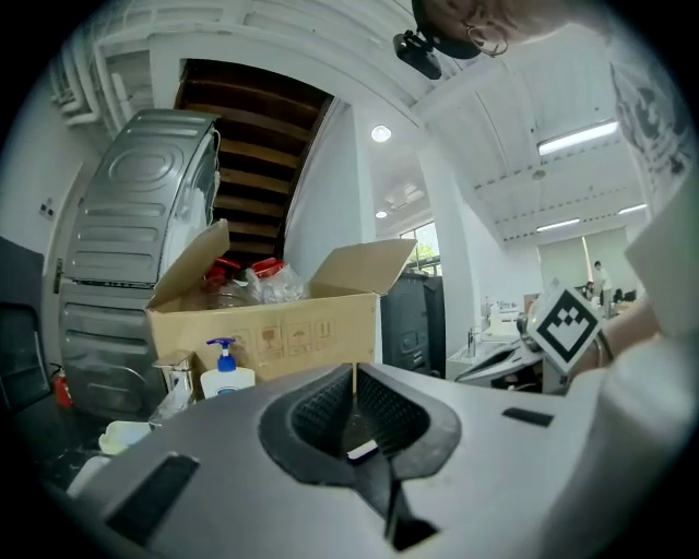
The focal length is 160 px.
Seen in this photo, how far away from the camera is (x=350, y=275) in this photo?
0.647 meters

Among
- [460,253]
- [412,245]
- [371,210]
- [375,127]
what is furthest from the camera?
[375,127]

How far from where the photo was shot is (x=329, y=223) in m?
1.090

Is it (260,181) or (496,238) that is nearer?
(260,181)

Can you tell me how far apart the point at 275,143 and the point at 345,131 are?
67.8 cm

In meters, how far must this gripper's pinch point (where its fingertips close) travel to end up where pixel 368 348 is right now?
0.356

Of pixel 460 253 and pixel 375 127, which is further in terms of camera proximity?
pixel 375 127

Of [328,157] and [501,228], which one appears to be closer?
[328,157]

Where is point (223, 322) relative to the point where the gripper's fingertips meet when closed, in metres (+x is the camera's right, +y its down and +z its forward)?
(-0.241, 0.025, 0.141)

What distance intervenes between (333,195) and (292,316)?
99.8cm

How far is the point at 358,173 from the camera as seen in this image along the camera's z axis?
0.841 m

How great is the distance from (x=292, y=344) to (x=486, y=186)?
10.805 feet

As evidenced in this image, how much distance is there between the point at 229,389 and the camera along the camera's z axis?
195mm

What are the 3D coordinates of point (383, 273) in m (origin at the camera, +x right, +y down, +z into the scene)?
(0.105, -0.020, 0.526)

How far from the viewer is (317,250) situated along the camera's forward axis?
4.042 ft

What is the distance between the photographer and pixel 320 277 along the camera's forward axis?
0.817 metres

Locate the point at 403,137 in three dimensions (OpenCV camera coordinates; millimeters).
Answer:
(504, -1385, 1260)

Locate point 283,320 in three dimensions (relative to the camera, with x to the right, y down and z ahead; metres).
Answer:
(-0.135, 0.081, 0.309)

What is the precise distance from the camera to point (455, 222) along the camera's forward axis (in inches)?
45.62

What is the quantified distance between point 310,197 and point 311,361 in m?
1.527

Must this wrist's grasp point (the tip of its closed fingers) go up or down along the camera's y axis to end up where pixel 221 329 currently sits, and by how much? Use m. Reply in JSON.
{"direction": "down", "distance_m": 0.037}

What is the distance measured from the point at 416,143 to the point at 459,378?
1956 millimetres

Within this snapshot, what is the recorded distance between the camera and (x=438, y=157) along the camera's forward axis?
4.078 ft

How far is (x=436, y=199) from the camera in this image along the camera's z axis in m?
1.302

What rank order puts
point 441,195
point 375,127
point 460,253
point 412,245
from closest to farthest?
1. point 412,245
2. point 460,253
3. point 441,195
4. point 375,127

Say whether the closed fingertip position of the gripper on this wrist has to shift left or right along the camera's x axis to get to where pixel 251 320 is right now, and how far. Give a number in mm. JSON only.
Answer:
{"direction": "left", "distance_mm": 195}

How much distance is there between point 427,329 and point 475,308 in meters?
0.391
